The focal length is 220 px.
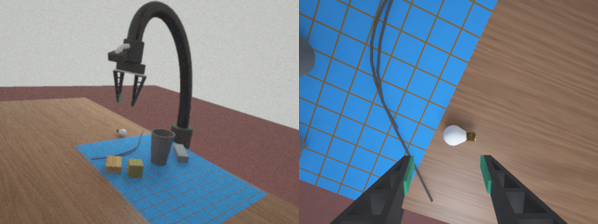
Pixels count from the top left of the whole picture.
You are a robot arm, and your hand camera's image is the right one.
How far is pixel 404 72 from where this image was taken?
10.09 inches

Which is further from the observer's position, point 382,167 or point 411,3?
point 382,167

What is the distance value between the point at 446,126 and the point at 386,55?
111 mm

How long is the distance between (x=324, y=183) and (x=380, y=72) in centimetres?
16.9

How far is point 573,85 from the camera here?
0.863 ft

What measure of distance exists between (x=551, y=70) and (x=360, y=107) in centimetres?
23.4

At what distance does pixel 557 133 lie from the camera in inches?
10.94

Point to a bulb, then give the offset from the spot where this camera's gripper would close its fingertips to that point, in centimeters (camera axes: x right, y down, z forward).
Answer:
(457, 135), offset (1.1, -0.7, 9.9)

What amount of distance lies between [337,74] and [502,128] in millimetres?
210

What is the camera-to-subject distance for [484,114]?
271 millimetres

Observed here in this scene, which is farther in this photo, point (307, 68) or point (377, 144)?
point (377, 144)

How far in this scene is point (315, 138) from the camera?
275 mm

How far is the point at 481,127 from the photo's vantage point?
0.901ft

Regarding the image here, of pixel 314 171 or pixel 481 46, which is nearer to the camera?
pixel 481 46

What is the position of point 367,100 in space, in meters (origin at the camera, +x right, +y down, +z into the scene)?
(-0.098, -0.015, 0.264)

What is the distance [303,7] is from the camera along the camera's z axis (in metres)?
0.238

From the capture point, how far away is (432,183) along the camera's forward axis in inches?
11.56

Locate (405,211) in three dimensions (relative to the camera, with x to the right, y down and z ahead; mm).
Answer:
(-237, 553, 1202)
